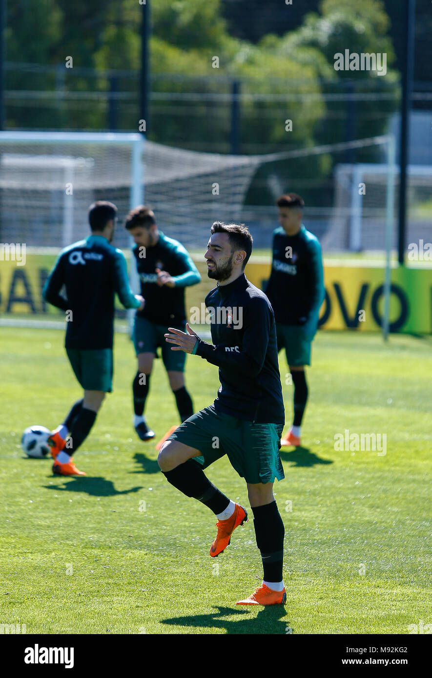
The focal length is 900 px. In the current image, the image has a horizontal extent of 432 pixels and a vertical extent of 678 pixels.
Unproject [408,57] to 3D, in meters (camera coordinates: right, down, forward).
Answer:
(3.57, -5.22, 16.67)

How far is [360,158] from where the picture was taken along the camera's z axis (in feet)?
131

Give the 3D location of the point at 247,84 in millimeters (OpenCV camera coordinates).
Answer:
(1330, -10840, 38344)

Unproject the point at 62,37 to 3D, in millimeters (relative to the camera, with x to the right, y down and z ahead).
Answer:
(-6943, -13610, 40656)

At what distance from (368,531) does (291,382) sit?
2.89 meters

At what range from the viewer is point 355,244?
26922mm

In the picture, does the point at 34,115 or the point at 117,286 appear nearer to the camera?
the point at 117,286

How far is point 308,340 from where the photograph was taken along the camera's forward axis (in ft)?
25.0

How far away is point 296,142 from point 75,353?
3283 centimetres

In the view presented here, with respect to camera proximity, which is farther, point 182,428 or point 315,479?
point 315,479

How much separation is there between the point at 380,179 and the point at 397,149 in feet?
14.4

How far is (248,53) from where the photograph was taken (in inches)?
1688

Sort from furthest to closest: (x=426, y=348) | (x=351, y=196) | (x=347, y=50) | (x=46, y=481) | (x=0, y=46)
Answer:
(x=347, y=50) → (x=351, y=196) → (x=0, y=46) → (x=426, y=348) → (x=46, y=481)

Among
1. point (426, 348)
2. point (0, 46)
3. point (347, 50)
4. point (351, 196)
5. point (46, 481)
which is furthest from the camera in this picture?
point (347, 50)

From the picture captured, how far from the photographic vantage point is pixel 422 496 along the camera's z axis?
6250 mm

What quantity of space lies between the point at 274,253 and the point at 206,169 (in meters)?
9.05

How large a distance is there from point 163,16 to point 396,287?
28.9 meters

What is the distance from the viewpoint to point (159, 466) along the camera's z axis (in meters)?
4.41

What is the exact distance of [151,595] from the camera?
4.36m

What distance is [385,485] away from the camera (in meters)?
6.52

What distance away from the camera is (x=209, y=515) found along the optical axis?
5.76 metres

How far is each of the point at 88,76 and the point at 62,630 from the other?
36.8m

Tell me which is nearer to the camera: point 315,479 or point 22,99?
point 315,479
